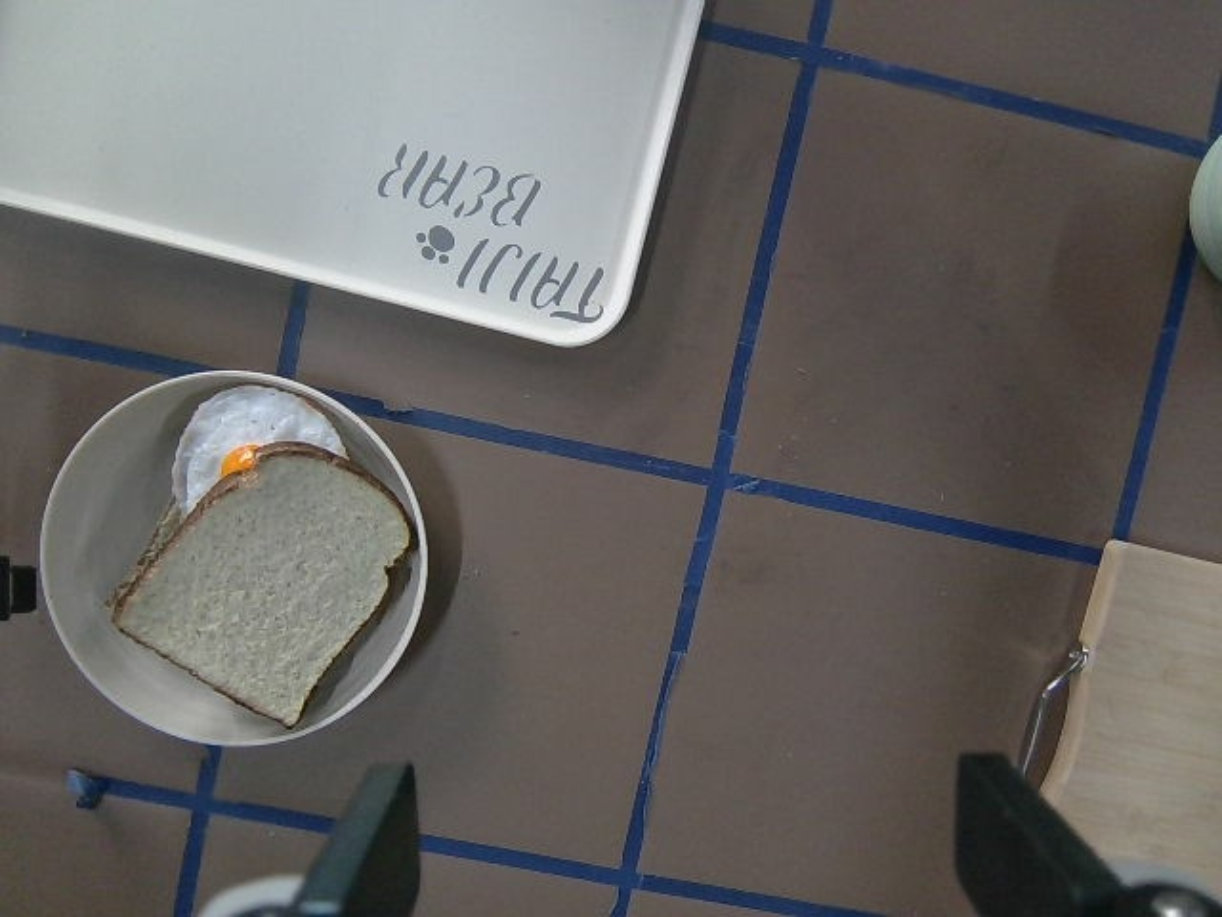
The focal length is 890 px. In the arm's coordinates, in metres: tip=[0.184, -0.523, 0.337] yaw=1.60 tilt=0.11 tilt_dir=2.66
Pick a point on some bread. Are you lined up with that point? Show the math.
Bread: pixel (270, 577)
Where the gripper would land: (605, 553)
Error right in the picture ≈ -0.175 m
Error up in the picture ≈ -0.004 m
Picture right, in the arm's axes = (cos(yaw), sin(yaw)) = (cos(1.60), sin(1.60)) = (-0.029, 1.000)
Picture up, in the arm's axes = (-sin(yaw), cos(yaw)) = (-1.000, -0.029)
Move = error right · picture right + error up · picture up = -0.175 · (-0.029, 1.000) + (-0.004) · (-1.000, -0.029) = (0.009, -0.175) m
Goal = tip + move = (0.184, -0.523) + (0.009, -0.175) = (0.193, -0.698) m
Length of the move = √(0.009² + (-0.175)²) = 0.175 m
Lined up (within 0.02 m)? 0.175 ≥ 0.02, so no
